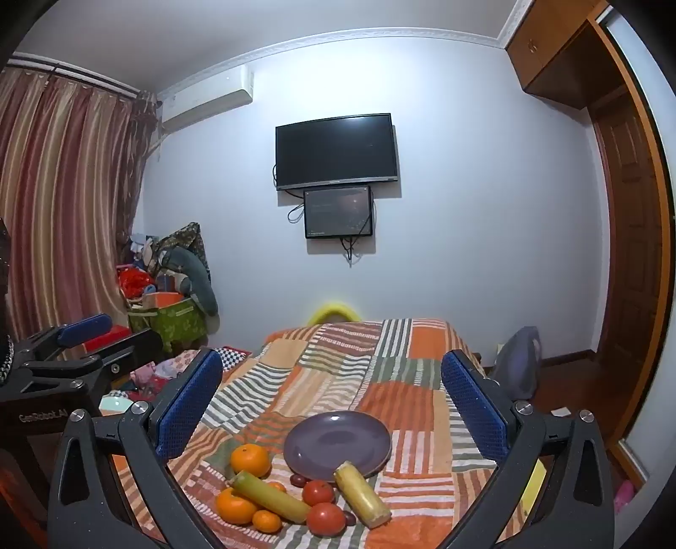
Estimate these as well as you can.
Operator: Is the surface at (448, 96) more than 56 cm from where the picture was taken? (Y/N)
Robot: Y.
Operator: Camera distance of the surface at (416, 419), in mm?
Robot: 451 mm.
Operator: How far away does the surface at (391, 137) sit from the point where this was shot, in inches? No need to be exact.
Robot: 52 in.
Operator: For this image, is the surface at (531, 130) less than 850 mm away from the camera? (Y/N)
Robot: N.
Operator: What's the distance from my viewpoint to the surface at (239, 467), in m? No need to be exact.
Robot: 0.32 m.
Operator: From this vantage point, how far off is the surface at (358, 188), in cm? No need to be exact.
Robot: 140 cm.
